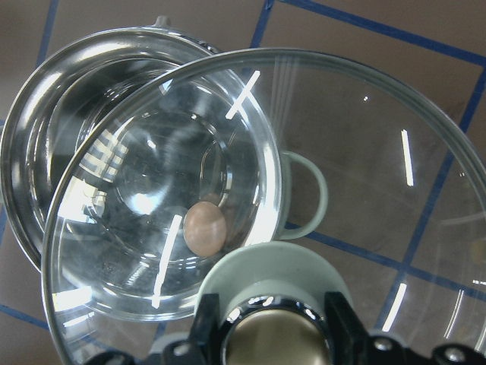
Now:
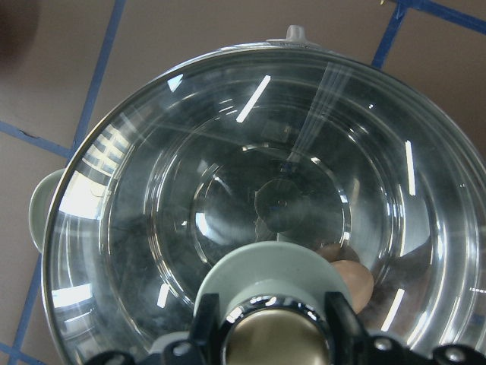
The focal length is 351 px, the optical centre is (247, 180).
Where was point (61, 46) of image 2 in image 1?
[10, 42]
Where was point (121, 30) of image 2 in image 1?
[56, 27]
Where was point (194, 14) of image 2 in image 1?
[111, 12]
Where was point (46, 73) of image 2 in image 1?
out of view
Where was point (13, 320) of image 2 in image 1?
out of view
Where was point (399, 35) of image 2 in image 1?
[269, 22]
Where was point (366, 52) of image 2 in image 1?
[245, 37]
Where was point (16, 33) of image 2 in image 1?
out of view
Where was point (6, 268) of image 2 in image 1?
out of view
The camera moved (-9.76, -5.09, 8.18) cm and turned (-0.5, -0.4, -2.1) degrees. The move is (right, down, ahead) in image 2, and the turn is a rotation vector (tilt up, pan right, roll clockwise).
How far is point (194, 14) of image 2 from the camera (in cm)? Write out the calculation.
Same point in image 1: (111, 12)
Lens distortion: small
Corrected for the turn = (111, 12) rotated by (0.5, 0.4, 2.1) degrees = (120, 4)
Parallax in x = 120 - 194 = -74 px
Pixels from centre = 120 - 247 = -127 px
Depth = (focal length · move right - pixels from centre · move ahead) / parallax = (351 · (-9.76) - (-127) · 8.18) / (-74) = (-3425.76 - (-1038.86)) / (-74) = -2386.9 / (-74) = 32.3 cm
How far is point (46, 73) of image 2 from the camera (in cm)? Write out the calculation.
Same point in image 1: out of view, so can't triangulate
Depth by eye ≈ 34.3 cm
